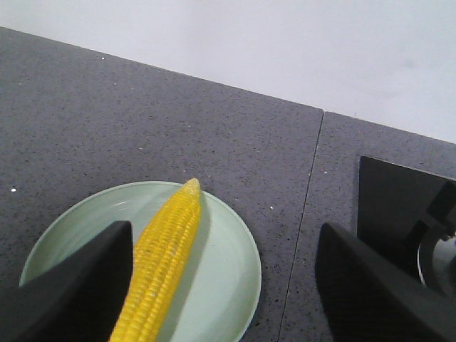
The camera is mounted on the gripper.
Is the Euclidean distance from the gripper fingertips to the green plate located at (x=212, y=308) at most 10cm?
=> no
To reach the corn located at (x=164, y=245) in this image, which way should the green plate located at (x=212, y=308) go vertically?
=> up
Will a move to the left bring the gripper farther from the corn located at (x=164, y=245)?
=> no
